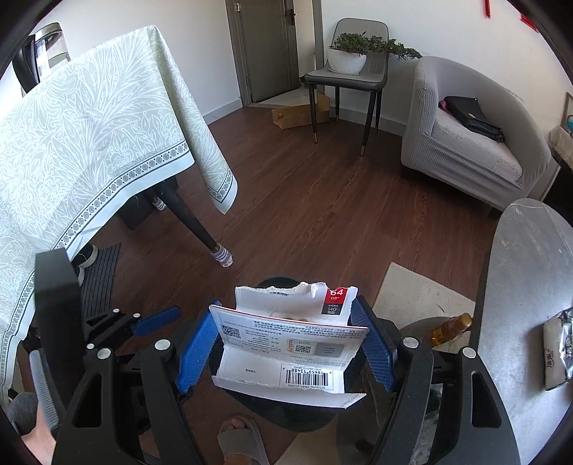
Identify whichever of the torn card package @ column 290, row 343 and the spot at column 326, row 97 lies farther from the camera.
Answer: spot at column 326, row 97
The spot at column 388, row 339 closer than 7 inches to the lens? (Y/N)
Answer: Y
So how far away from us is the spot at column 254, row 76 in this picture (inches)? No need to be exact.
Answer: 67
The spot at column 219, row 106 is how far from the camera (inches)? No need to be exact.
Answer: 66
Is the spot at column 129, row 94 set back farther from the camera than the spot at column 187, row 285? (Y/N)
Answer: N
